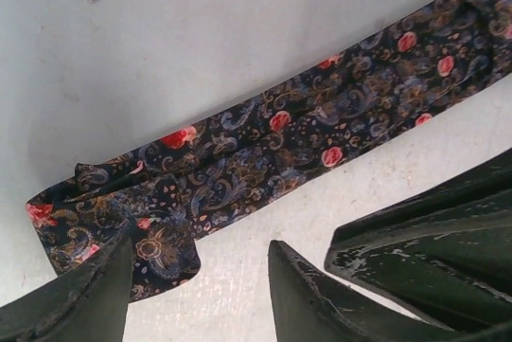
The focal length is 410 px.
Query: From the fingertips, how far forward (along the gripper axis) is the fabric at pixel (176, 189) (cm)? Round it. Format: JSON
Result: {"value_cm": 3}
